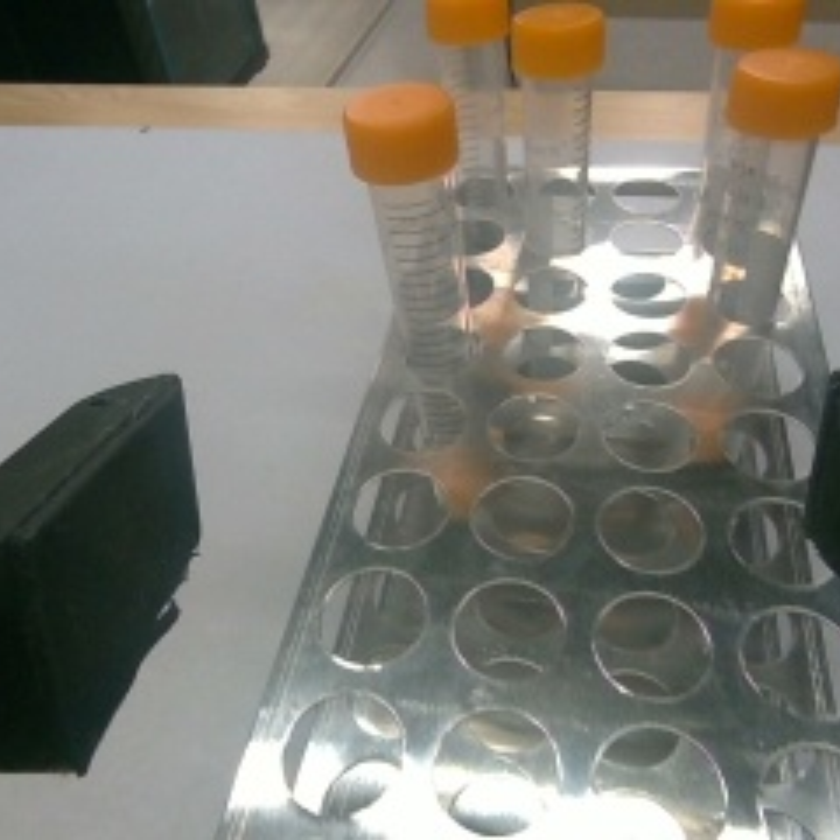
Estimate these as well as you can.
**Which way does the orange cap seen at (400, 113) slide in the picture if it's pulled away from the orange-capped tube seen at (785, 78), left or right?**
left

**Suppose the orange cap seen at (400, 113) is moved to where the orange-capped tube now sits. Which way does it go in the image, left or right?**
right

